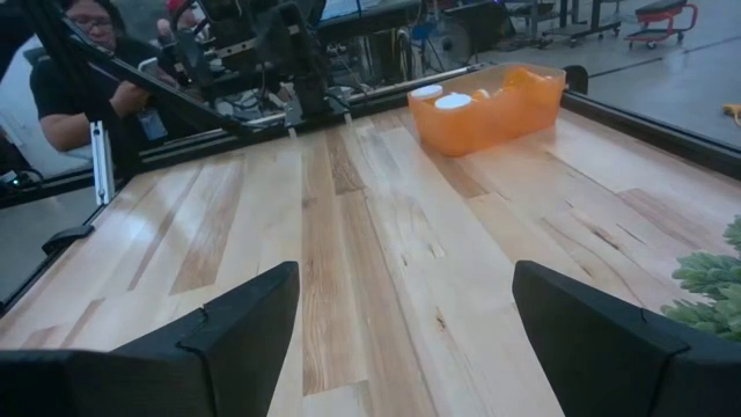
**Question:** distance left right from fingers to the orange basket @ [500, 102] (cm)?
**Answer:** right by 15.2 centimetres

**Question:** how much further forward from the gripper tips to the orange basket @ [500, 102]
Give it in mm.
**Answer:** 396 millimetres

